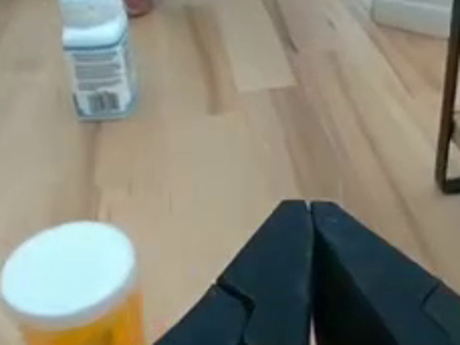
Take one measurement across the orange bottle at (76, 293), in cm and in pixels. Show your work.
Physical size: about 4.3 cm
Endpoints: (1, 298), (138, 290)
Apparent size = sqrt((138 - 1)^2 + (298 - 290)^2) = 137 px
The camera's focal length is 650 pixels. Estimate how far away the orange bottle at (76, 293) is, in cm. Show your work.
Distance = focal length * physical size / apparent size = 650 * 4.3 / 137 = 20.4 cm
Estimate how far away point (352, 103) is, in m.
0.432
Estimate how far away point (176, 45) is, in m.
0.529
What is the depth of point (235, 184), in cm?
36.2
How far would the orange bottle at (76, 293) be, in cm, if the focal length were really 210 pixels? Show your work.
Distance = focal length * physical size / apparent size = 210 * 4.3 / 137 = 6.6 cm
